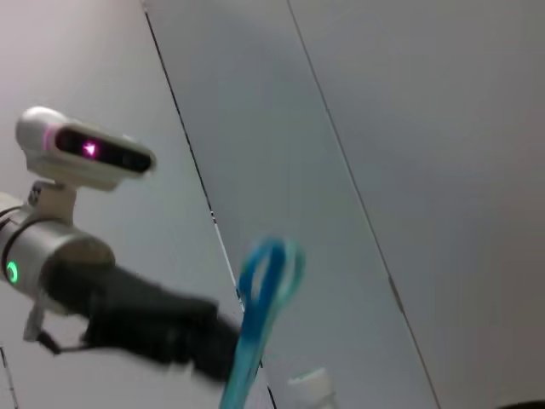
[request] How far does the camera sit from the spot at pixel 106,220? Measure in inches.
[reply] 35.7
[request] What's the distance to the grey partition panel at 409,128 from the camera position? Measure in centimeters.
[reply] 59.9
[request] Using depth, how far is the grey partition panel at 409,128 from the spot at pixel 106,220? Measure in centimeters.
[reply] 55.9
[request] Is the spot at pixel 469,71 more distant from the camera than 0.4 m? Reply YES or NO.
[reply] YES
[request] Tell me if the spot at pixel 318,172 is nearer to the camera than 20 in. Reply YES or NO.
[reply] NO
